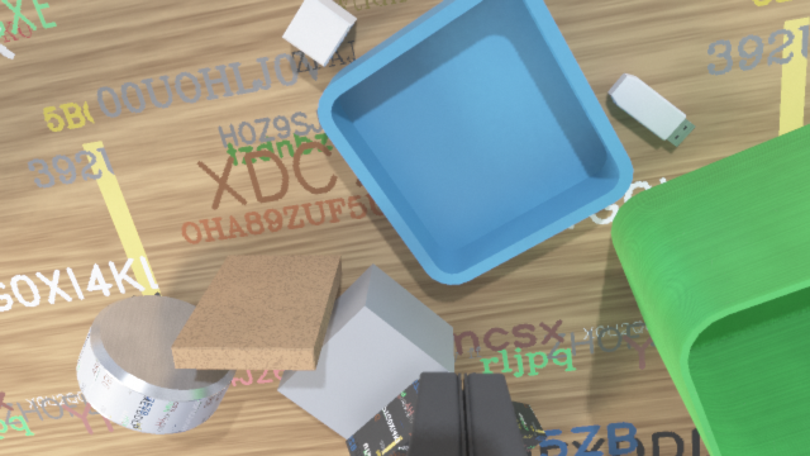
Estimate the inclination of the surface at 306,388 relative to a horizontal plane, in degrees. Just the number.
0

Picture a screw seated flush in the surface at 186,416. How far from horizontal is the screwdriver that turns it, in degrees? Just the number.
48

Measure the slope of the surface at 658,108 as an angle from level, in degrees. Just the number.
0

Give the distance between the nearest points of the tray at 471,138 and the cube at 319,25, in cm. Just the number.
0.8

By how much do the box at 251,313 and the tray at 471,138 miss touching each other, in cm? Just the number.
4.8

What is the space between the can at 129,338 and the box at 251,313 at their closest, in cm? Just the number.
3.1

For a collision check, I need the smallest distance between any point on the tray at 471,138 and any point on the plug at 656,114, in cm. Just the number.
0.8

